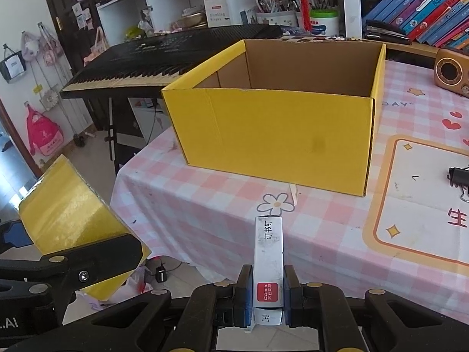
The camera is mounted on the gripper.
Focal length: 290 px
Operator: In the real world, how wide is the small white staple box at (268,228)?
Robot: 0.014 m.
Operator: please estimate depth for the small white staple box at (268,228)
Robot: 0.146 m.
